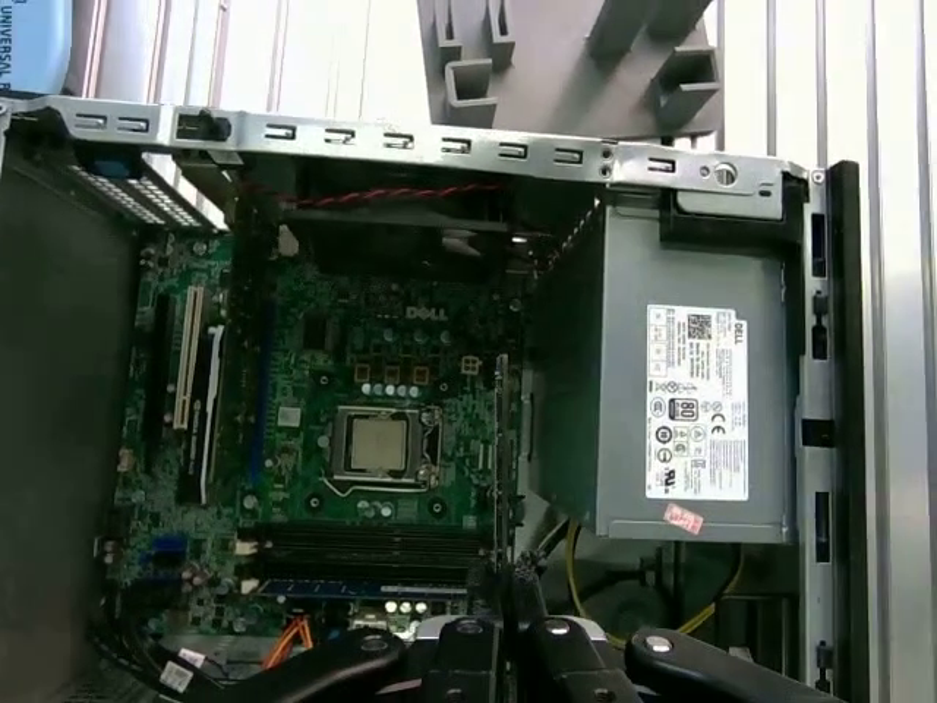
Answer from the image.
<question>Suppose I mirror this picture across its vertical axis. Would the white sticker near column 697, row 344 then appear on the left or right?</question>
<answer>Left</answer>
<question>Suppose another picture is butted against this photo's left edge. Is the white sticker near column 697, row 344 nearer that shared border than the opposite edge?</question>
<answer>No</answer>
